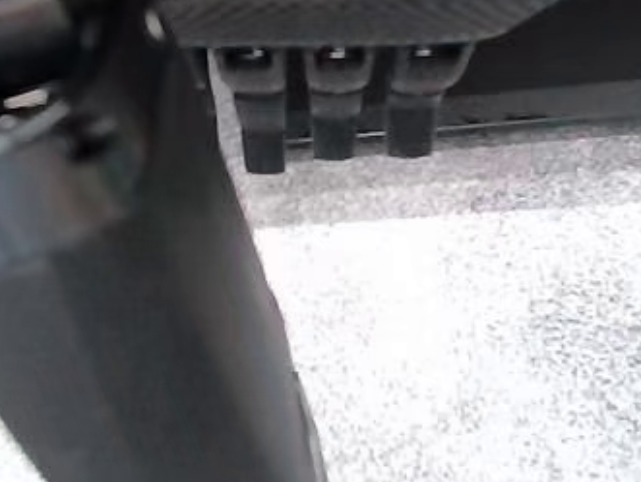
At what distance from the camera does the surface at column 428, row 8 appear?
Maybe 0.070 m.

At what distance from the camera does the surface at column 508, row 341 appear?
Maybe 0.457 m.

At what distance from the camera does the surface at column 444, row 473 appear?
Maybe 0.420 m.

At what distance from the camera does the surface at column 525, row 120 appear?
Maybe 0.517 m.

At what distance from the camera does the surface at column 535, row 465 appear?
Maybe 0.420 m.

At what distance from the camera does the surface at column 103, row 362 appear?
Maybe 0.064 m.

